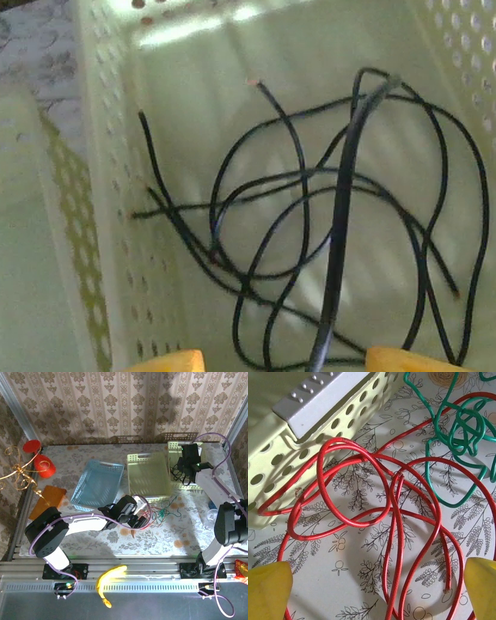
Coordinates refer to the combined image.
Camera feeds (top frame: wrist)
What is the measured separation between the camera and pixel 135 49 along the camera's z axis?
1.045 feet

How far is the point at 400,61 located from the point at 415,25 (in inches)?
1.14

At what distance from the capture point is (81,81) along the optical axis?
0.23 m

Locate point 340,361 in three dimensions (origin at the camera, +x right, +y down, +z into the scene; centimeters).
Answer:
(4.8, 9.2, 23.9)

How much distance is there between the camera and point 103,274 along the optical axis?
0.630ft

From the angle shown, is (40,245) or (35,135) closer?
(35,135)

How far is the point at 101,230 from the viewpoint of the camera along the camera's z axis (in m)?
0.20

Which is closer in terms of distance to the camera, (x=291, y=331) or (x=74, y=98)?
(x=291, y=331)

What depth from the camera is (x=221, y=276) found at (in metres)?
0.27

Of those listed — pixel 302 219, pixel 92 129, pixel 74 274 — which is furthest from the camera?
pixel 302 219

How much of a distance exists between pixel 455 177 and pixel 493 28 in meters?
0.08

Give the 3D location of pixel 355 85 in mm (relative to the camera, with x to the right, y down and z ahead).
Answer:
(68, -63, 292)

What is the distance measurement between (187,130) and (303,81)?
0.08 meters

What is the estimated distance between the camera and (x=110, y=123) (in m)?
0.24

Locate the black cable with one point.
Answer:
[343, 232]

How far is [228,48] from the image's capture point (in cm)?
31.9

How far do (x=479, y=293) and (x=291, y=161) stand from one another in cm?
13.0

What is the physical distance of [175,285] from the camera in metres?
0.26
